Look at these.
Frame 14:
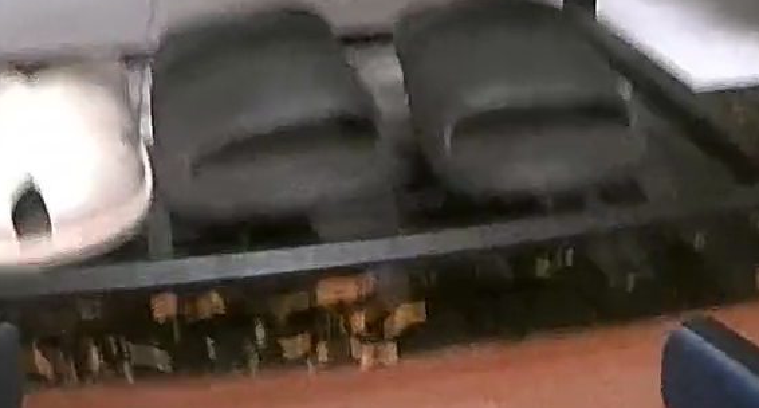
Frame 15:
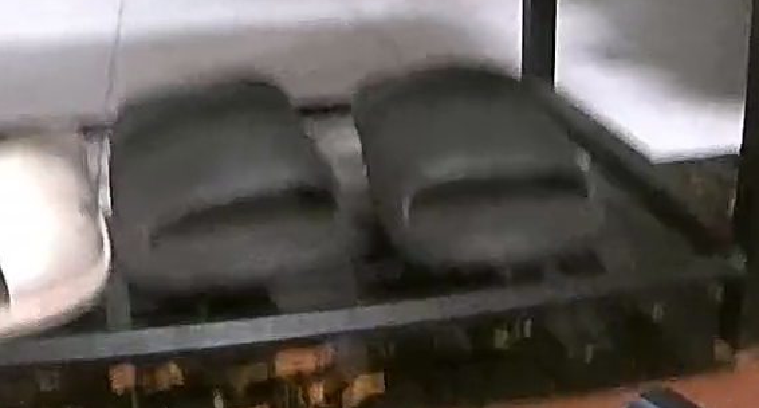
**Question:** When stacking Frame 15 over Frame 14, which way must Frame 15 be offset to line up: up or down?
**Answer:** Up.

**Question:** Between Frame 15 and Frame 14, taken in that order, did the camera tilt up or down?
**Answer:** Down.

